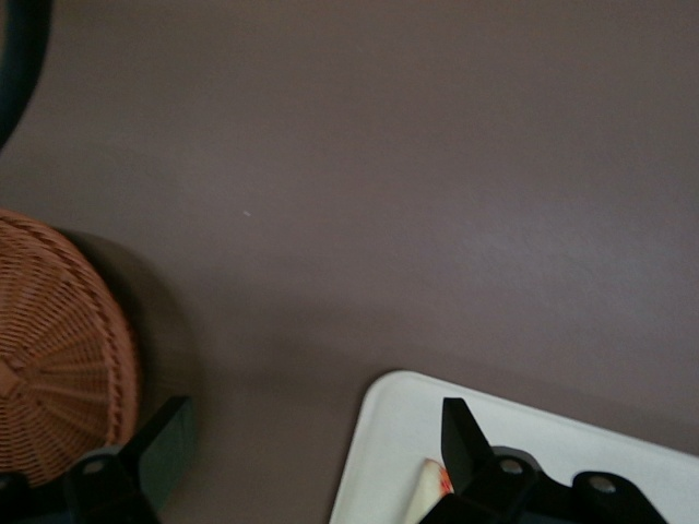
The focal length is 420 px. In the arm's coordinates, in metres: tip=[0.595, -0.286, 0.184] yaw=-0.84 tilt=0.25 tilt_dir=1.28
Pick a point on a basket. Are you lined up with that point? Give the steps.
Basket: at (61, 349)
Spot straight below the gripper: (366, 341)
Gap right in the image ~ -0.260 m
Gap up in the image ~ -0.006 m
Image right, in the arm's axes = (cos(yaw), sin(yaw)) = (cos(-0.84), sin(-0.84)) = (0.667, -0.745)
Image up, in the arm's axes = (-sin(yaw), cos(yaw)) = (0.745, 0.667)
Move = gap right * image right + gap up * image up = -0.260 * (0.667, -0.745) + (-0.006) * (0.745, 0.667) = (-0.178, 0.190) m
New position = tip + move = (0.595, -0.286) + (-0.178, 0.190) = (0.417, -0.096) m
Length of the move = sqrt((-0.178)**2 + 0.190**2) = 0.260 m
Lined up (within 0.02 m)? 0.260 >= 0.02, so no
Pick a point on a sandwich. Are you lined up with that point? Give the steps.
Sandwich: at (427, 491)
Spot straight below the gripper: (366, 341)
Gap right in the image ~ 0.047 m
Gap up in the image ~ -0.116 m
Image right, in the arm's axes = (cos(yaw), sin(yaw)) = (cos(-0.84), sin(-0.84)) = (0.667, -0.745)
Image up, in the arm's axes = (-sin(yaw), cos(yaw)) = (0.745, 0.667)
Move = gap right * image right + gap up * image up = 0.047 * (0.667, -0.745) + (-0.116) * (0.745, 0.667) = (-0.055, -0.112) m
New position = tip + move = (0.595, -0.286) + (-0.055, -0.112) = (0.540, -0.398) m
Length of the move = sqrt((-0.055)**2 + (-0.112)**2) = 0.125 m
Lined up (within 0.02 m)? 0.125 >= 0.02, so no
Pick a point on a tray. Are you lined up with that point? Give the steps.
Tray: at (545, 438)
Spot straight below the gripper: (366, 341)
Gap right in the image ~ 0.137 m
Gap up in the image ~ -0.072 m
Image right, in the arm's axes = (cos(yaw), sin(yaw)) = (cos(-0.84), sin(-0.84)) = (0.667, -0.745)
Image up, in the arm's axes = (-sin(yaw), cos(yaw)) = (0.745, 0.667)
Move = gap right * image right + gap up * image up = 0.137 * (0.667, -0.745) + (-0.072) * (0.745, 0.667) = (0.038, -0.150) m
New position = tip + move = (0.595, -0.286) + (0.038, -0.150) = (0.633, -0.436) m
Length of the move = sqrt(0.038**2 + (-0.150)**2) = 0.155 m
Lined up (within 0.02 m)? 0.155 >= 0.02, so no
